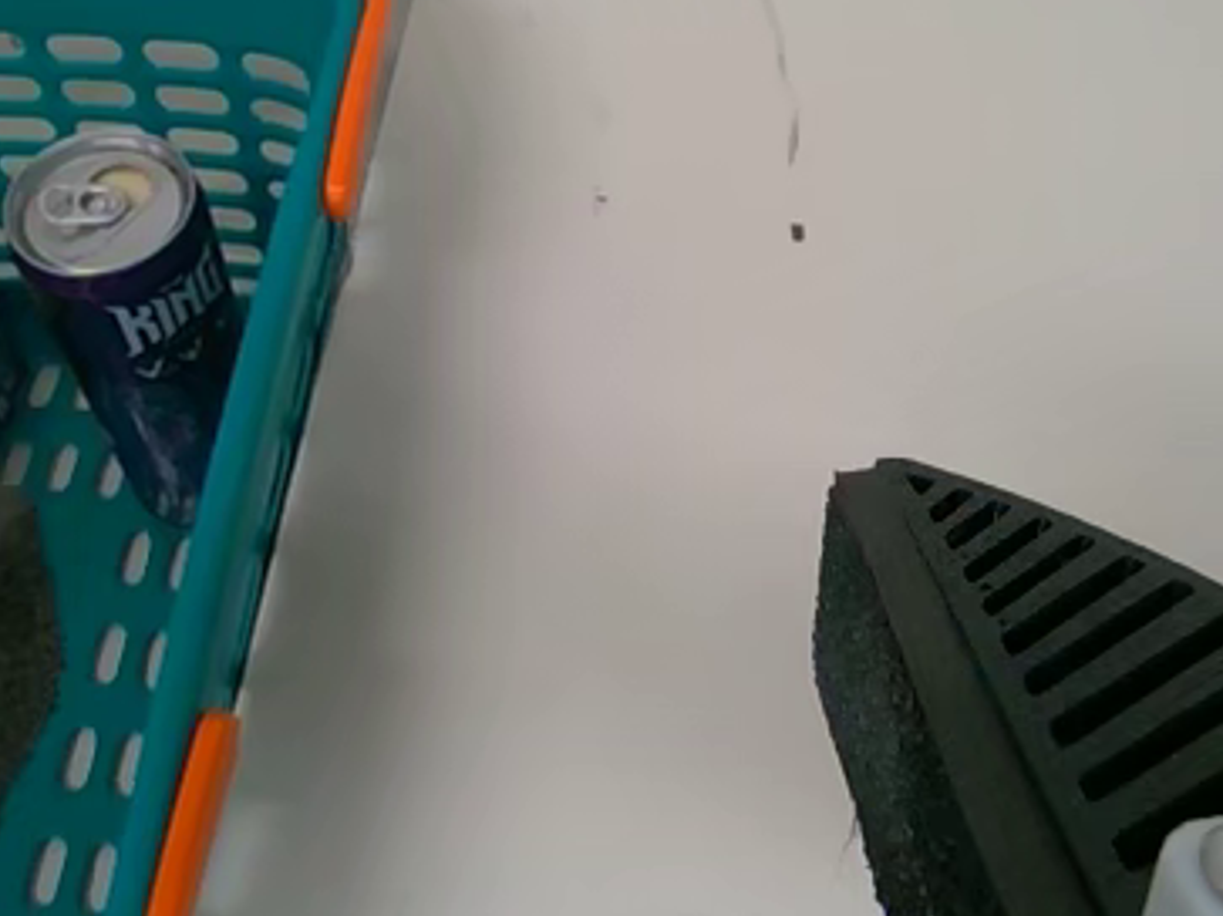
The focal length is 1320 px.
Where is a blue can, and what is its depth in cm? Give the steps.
Pixel: (109, 220)
Edge pixels: (70, 360), (226, 279)
Span in pixels = √((226 - 70)² + (360 - 279)²) = 176 px
Real span ≈ 5.2 cm
Distance = focal length · real span / span in pixels = 1320 · 5.2 / 176 = 39.0 cm
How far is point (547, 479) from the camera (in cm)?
34.1
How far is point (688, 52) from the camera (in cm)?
42.3
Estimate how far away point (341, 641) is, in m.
0.317
